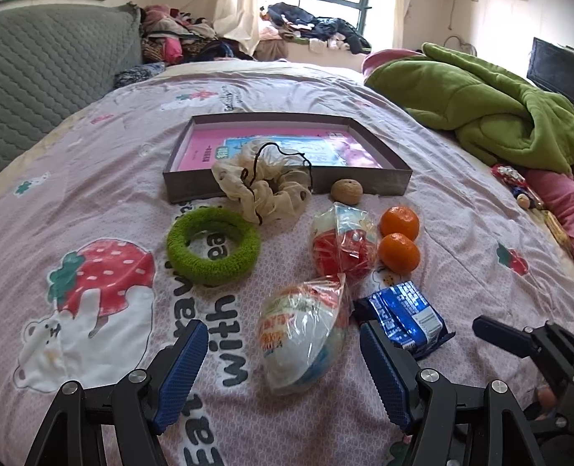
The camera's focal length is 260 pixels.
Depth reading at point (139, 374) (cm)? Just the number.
6.8

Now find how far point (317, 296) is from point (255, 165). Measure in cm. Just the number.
12.6

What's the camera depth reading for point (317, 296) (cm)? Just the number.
13.4

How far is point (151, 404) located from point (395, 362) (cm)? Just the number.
8.4

